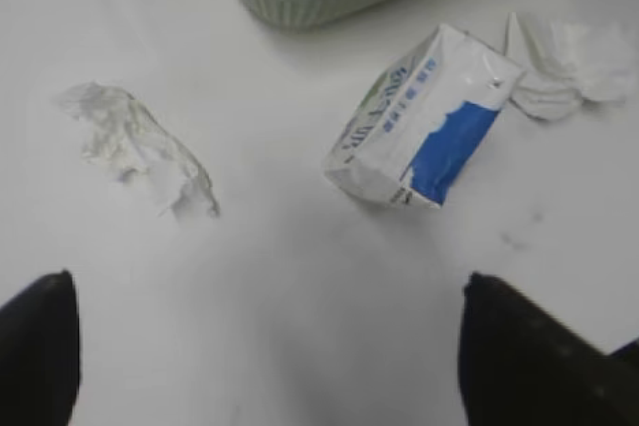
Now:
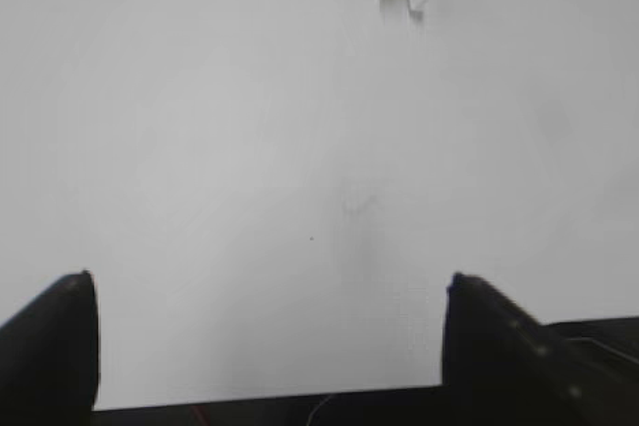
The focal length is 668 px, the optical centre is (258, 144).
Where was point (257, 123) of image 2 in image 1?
[105, 381]
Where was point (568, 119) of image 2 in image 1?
[386, 252]
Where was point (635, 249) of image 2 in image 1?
hidden
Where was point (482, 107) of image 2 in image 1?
[306, 273]
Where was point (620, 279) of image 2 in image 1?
hidden
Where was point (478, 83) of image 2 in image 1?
[294, 252]
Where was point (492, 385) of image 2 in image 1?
on the gripper
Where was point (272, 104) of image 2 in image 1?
[111, 355]
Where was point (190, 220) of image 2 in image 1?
out of view
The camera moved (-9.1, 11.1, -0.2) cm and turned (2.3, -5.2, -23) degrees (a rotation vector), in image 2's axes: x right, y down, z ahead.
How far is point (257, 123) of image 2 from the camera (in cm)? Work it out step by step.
Match in image 1: (105, 381)
Lens distortion: small
Without the rotation = (105, 381) rotated by (-2.3, 5.2, 23) degrees = (80, 339)
Disparity in y = 339 − 123 = 216 px
Pixels from centre = 339 − 144 = 195 px
Depth = (focal length × move down − pixels from centre × move ahead) ÷ disparity = (668 × 11.1 − 195 × (-0.2)) ÷ 216 = (7414.8 − (-39)) ÷ 216 = 7453.8 ÷ 216 = 34.5 cm
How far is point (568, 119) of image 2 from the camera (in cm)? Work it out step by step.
Match in image 1: (386, 252)
Lens distortion: small
Without the rotation = (386, 252) rotated by (-2.3, 5.2, 23) degrees = (390, 336)
Disparity in y = 336 − 119 = 217 px
Pixels from centre = 336 − 144 = 192 px
Depth = (focal length × move down − pixels from centre × move ahead) ÷ disparity = (668 × 11.1 − 192 × (-0.2)) ÷ 217 = (7414.8 − (-38.4)) ÷ 217 = 7453.2 ÷ 217 = 34.3 cm
